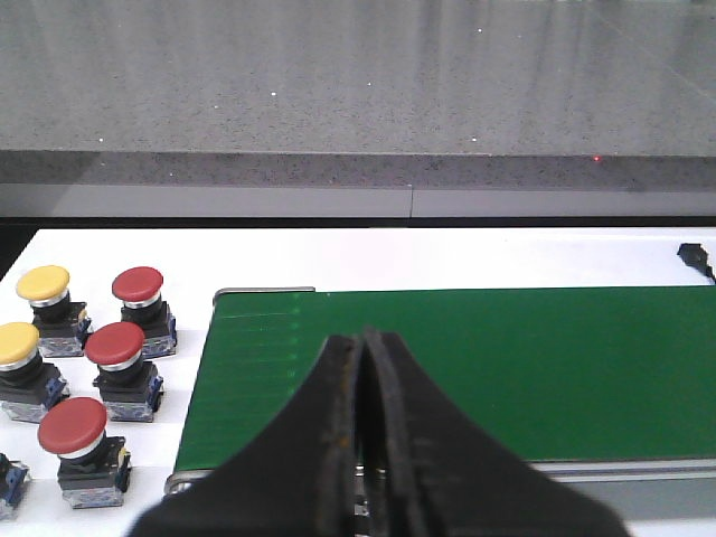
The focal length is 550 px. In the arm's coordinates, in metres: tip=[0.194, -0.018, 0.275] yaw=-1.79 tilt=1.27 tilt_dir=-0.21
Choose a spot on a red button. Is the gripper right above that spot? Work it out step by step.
Red button: at (75, 422)
Where the gripper would land: below the image
Error right in the image: about -0.162 m
Error up in the image: about 0.127 m
Image right, in the arm's axes = (cos(yaw), sin(yaw)) = (cos(-1.79), sin(-1.79)) = (-0.217, -0.976)
Image up, in the arm's axes = (-sin(yaw), cos(yaw)) = (0.976, -0.217)
Move = error right * image right + error up * image up = -0.162 * (-0.217, -0.976) + 0.127 * (0.976, -0.217) = (0.159, 0.131) m
Target = tip + move = (0.194, -0.018) + (0.159, 0.131) = (0.353, 0.113) m
Distance to move = sqrt(0.159^2 + 0.131^2) = 0.206 m
Lined up (within 0.02 m)? 0.206 >= 0.02, so no
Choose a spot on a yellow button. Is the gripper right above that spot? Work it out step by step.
Yellow button: at (46, 282)
Where the gripper would land: below the image
Error right in the image: about -0.237 m
Error up in the image: about 0.254 m
Image right, in the arm's axes = (cos(yaw), sin(yaw)) = (cos(-1.79), sin(-1.79)) = (-0.217, -0.976)
Image up, in the arm's axes = (-sin(yaw), cos(yaw)) = (0.976, -0.217)
Move = error right * image right + error up * image up = -0.237 * (-0.217, -0.976) + 0.254 * (0.976, -0.217) = (0.299, 0.176) m
Target = tip + move = (0.194, -0.018) + (0.299, 0.176) = (0.493, 0.158) m
Distance to move = sqrt(0.299^2 + 0.176^2) = 0.347 m
Lined up (within 0.02 m)? 0.347 >= 0.02, so no
